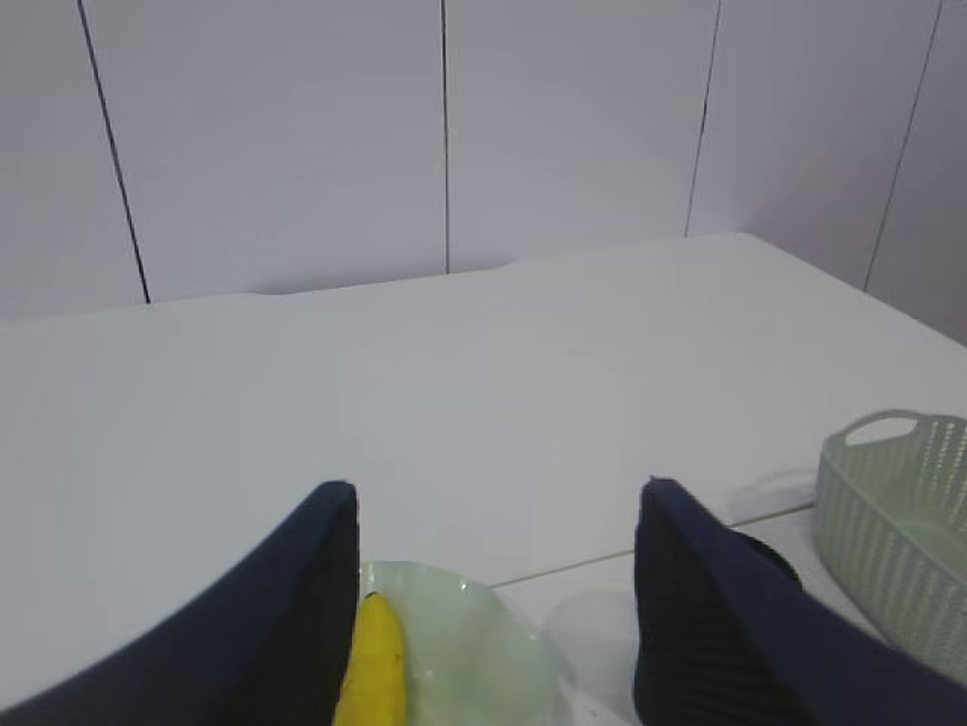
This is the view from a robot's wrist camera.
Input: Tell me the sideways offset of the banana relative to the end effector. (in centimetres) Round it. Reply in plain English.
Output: I need to move sideways to line up with the banana, and the move is 7 centimetres left.
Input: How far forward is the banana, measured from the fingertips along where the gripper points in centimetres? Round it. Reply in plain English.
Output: Counting only the direction the gripper points, the banana is ahead of the jaw tips by 22 centimetres.
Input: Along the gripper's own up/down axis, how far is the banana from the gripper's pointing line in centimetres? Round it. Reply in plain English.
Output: In the tool frame, the up-or-down offset from the tool line to the banana is 26 centimetres down.
